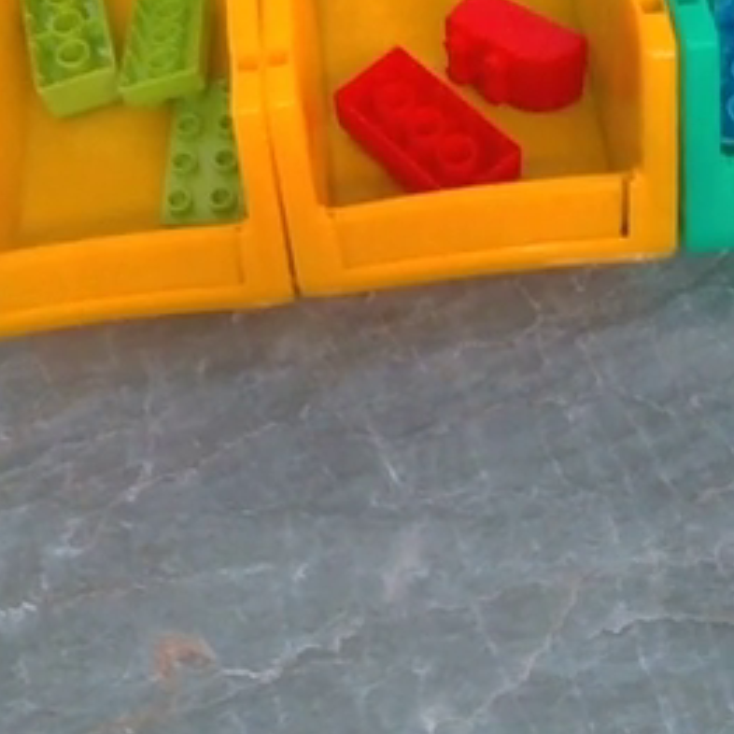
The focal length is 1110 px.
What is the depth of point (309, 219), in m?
0.344
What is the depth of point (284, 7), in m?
0.346
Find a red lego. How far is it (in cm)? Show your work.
Pixel: (402, 113)
Edges: (392, 174), (458, 97)
Apparent size = √((458 − 392)² + (174 − 97)²) = 101 px
Actual size ≈ 3.7 cm
Distance from the camera = focal length × actual size ÷ apparent size = 1110 × 3.7 ÷ 101 = 40.7 cm
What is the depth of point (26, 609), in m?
0.355
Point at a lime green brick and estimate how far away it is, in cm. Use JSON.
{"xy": [166, 49], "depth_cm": 41.8}
